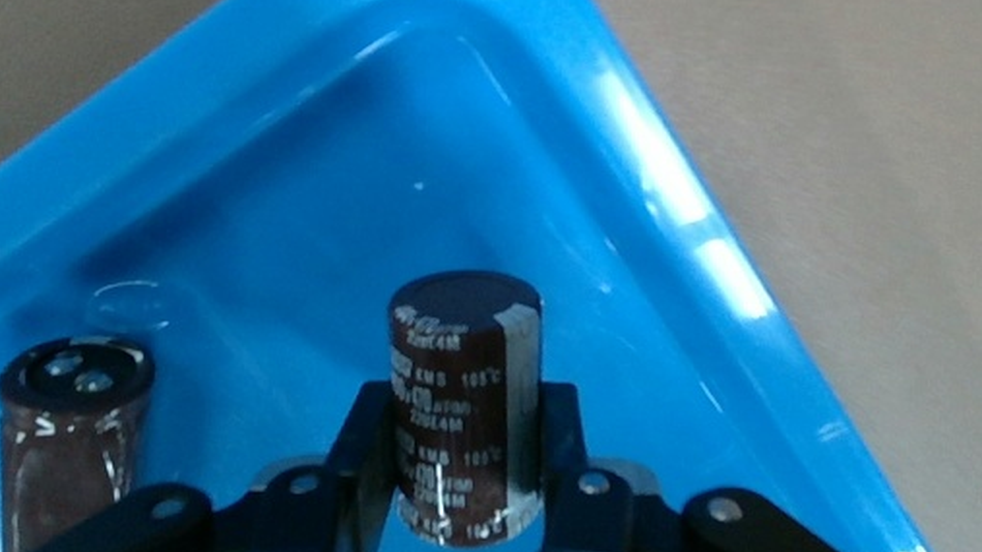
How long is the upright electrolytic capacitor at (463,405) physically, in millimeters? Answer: 51 mm
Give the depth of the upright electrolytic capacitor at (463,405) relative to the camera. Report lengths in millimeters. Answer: 134 mm
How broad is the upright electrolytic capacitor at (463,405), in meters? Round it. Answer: 0.03 m
